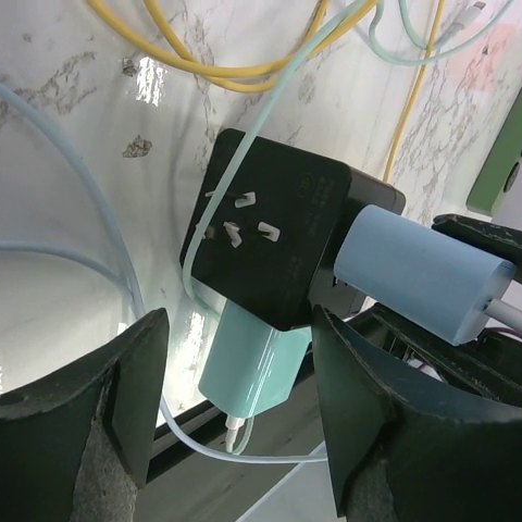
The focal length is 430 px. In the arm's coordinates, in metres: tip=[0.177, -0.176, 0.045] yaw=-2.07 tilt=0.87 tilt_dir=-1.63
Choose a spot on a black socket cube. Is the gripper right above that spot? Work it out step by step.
Black socket cube: at (269, 234)
Spot straight below the gripper: (165, 273)
Gap right in the image ≈ 0.017 m
Gap up in the image ≈ 0.024 m
Image right, in the arm's axes = (cos(yaw), sin(yaw)) = (cos(-2.07), sin(-2.07)) = (-0.479, -0.878)
Image up, in the arm's axes = (-sin(yaw), cos(yaw)) = (0.878, -0.479)
Move = gap right * image right + gap up * image up = 0.017 * (-0.479, -0.878) + 0.024 * (0.878, -0.479) = (0.013, -0.026) m
Target = tip + move = (0.177, -0.176) + (0.013, -0.026) = (0.190, -0.202) m
Length of the move = sqrt(0.013^2 + (-0.026)^2) = 0.029 m
Lined up (within 0.02 m)? 0.029 >= 0.02, so no
